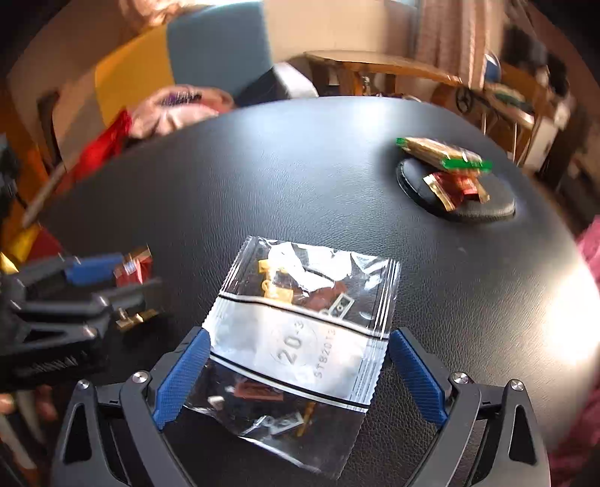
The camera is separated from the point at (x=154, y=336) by 0.132 meters.
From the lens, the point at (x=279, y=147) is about 0.240 meters away.
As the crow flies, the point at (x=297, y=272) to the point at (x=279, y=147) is 0.172 meters.
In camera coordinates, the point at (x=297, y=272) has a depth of 0.138 meters.
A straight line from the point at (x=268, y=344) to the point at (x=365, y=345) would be 0.052 meters long.
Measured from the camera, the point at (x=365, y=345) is 0.115 meters away.
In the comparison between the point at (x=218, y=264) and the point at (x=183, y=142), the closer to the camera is the point at (x=218, y=264).
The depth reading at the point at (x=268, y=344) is 0.114 meters.
